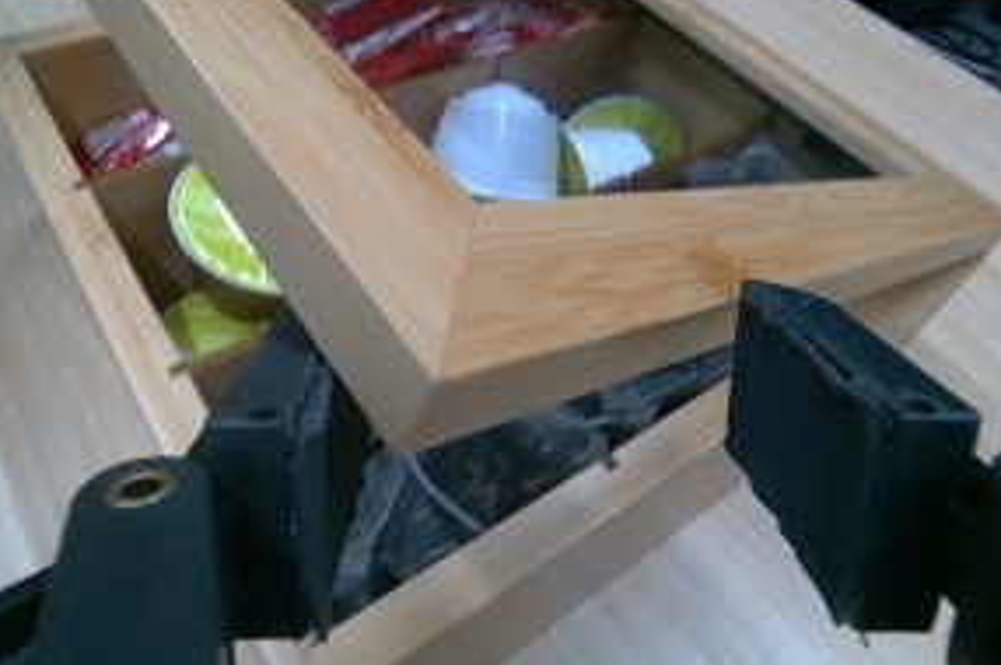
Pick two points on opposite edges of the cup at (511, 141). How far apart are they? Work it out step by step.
Actual size ~ 3.9 cm
Opposite edges: (435, 141), (554, 141)
Apparent size = 554 - 435 = 119 px
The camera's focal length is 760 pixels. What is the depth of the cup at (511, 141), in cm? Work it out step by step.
Depth = focal length * actual size / apparent size = 760 * 3.9 / 119 = 24.9 cm
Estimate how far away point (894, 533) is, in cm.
7.0
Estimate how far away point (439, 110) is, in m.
0.258
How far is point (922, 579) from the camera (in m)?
0.071
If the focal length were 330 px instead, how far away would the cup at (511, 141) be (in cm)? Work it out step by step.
Depth = focal length * actual size / apparent size = 330 * 3.9 / 119 = 10.8 cm
